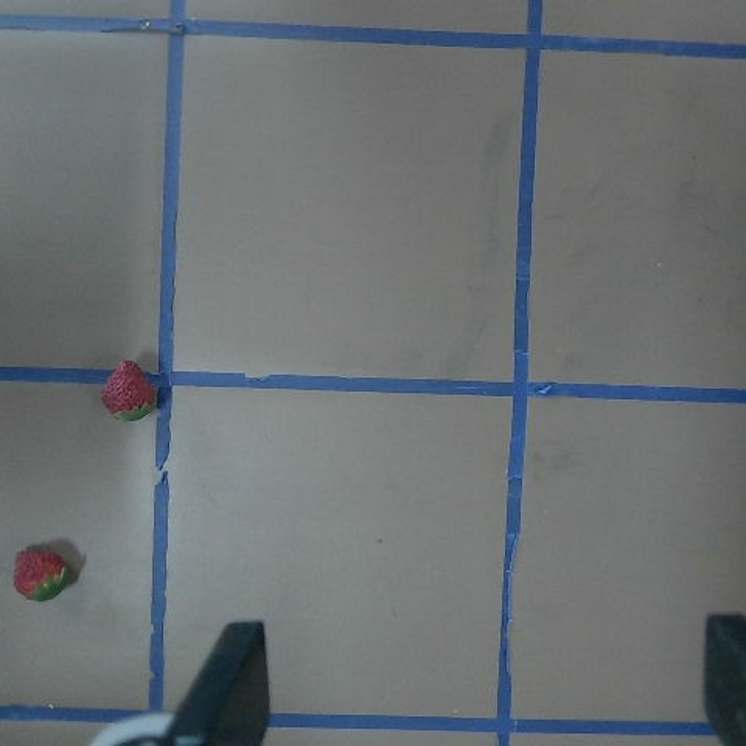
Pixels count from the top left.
Projected onto the approach axis, the distance from the fingertips to the strawberry located at (129, 395) comes to 31.3 cm.
Lining the jaws up with the strawberry located at (129, 395) requires a translation of 21.0 cm to the left and 1.2 cm up.
